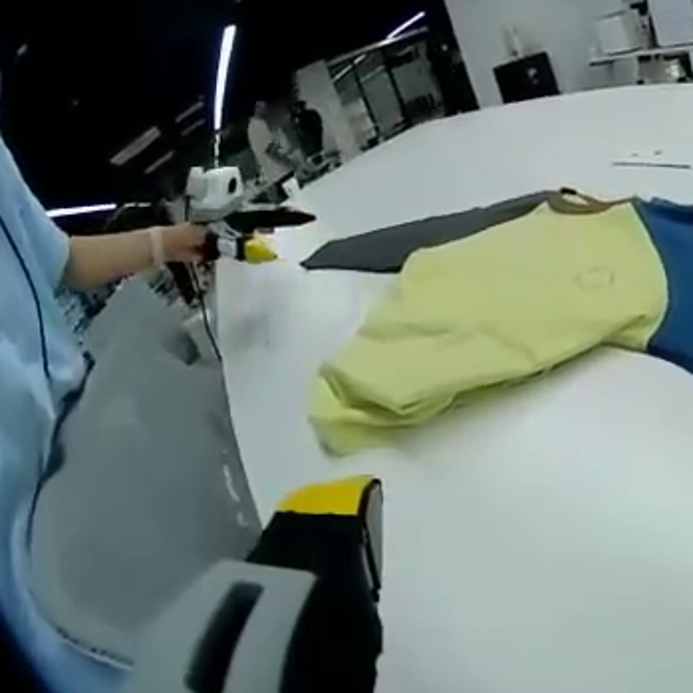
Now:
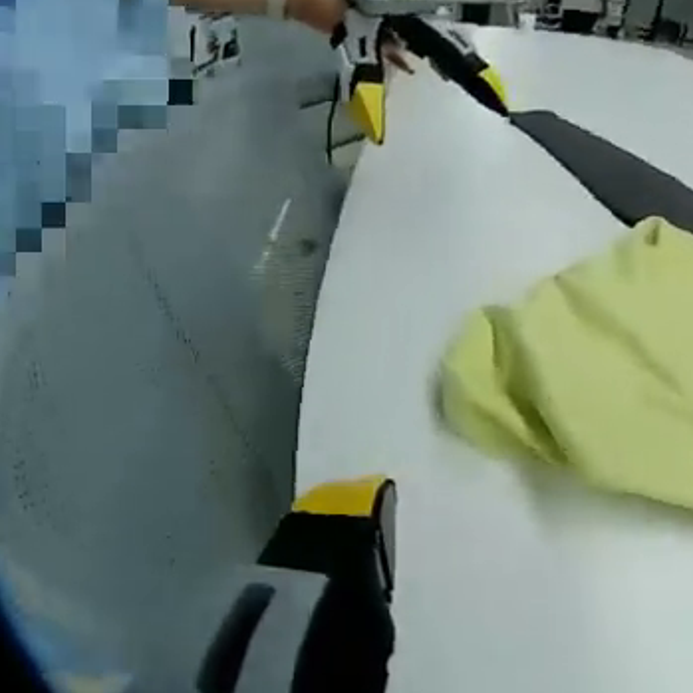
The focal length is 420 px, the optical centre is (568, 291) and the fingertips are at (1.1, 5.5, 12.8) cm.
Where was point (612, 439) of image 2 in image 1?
[425, 384]
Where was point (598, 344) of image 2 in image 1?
[399, 343]
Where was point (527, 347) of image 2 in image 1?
[345, 371]
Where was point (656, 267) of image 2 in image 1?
[419, 280]
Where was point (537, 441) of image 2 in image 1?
[380, 418]
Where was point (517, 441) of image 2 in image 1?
[370, 426]
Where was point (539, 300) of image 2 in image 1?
[354, 349]
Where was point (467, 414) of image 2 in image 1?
[338, 431]
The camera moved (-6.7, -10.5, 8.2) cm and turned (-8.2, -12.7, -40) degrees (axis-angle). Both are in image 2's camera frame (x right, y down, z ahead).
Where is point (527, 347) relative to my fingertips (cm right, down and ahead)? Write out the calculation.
In image 1: (345, 371)
Lens distortion: too large to triangulate
Estimated depth ≈ 21.2 cm
Right of the camera = (x − centre x) × depth / focal length = (527 − 568) × 21.2 / 420 = -2.1 cm
Down from the camera = (y − centre y) × depth / focal length = (347 − 291) × 21.2 / 420 = 2.8 cm
Offset = (right, down, depth) − fingertips = (-2.1, 2.8, 21.2) − (1.1, 5.5, 12.8) = (-3.2, -2.7, 8.4) cm
Between the fingers? no
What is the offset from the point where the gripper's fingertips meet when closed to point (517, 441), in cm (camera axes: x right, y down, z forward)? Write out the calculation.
In image 1: (370, 426)
Lens distortion: noticeable, but triangulation still works here
With the camera's turn undone = (370, 426) rotated by (8.2, 12.7, 40) degrees = (454, 246)
Shift in y = 246 − 441 = -195 px
Pixels from centre = 246 − 291 = -45 px
Depth = (focal length × move down − pixels from centre × move ahead) / shift = (420 × (-10.5) − (-45) × 8.2) / (-195) = (-4410 − (-369)) / (-195) = -4041 / (-195) = 20.7 cm
Right of the camera ≈ -2.7 cm
Down from the camera ≈ 7.8 cm
Offset = (right, down, depth) − fingertips = (-2.7, 7.8, 20.7) − (1.1, 5.5, 12.8) = (-3.8, 2.3, 7.9) cm
Between the fingers? no
